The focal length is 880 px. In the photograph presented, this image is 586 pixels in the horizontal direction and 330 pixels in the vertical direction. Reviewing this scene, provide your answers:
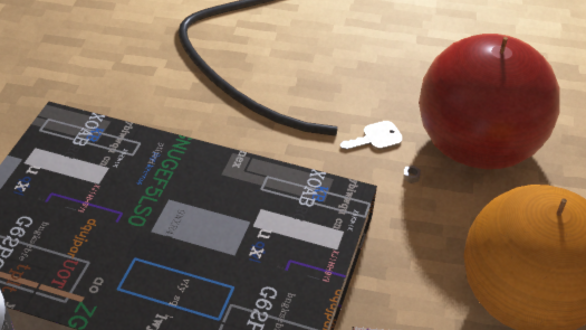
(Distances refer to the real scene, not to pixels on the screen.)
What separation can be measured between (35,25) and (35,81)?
2.46 inches

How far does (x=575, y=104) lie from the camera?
0.60 metres

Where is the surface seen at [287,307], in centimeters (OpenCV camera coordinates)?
(-0.3, 7.2, 44.4)

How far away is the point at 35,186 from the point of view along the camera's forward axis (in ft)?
1.62

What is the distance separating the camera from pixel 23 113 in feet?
1.88

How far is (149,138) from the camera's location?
52.3cm

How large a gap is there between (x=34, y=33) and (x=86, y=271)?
24.6cm

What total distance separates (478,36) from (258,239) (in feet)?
0.60

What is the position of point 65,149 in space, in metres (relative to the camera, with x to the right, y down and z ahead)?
(-0.134, -0.009, 0.514)

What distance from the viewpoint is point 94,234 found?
47.1 cm

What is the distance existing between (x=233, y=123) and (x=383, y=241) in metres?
0.13

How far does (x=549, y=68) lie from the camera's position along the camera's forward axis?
1.709 ft

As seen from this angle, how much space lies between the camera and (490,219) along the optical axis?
44.7 cm

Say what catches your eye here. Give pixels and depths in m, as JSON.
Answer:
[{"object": "key", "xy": [376, 137], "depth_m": 0.567}, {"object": "book", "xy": [169, 256], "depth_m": 0.463}]

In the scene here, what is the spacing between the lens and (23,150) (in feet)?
1.68
